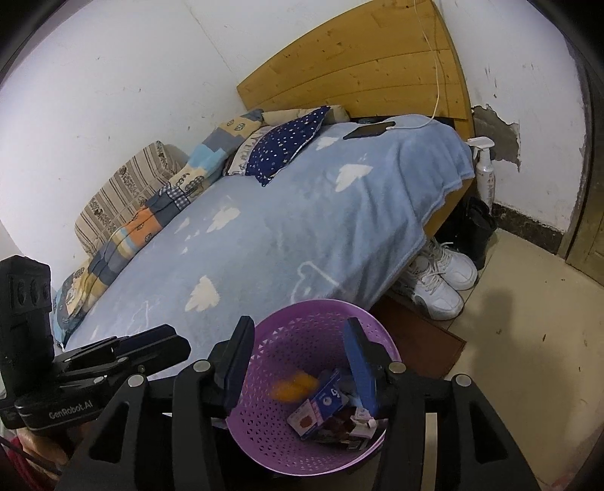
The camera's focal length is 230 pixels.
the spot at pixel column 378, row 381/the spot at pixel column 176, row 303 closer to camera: spot at pixel column 378, row 381
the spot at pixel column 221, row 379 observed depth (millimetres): 72
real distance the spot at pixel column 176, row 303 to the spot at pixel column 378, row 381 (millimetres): 474
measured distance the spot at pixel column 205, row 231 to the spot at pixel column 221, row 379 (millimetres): 638
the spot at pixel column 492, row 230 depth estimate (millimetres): 436
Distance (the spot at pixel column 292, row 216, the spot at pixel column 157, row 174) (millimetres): 1016
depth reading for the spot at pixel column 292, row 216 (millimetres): 452
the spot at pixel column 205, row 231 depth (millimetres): 646
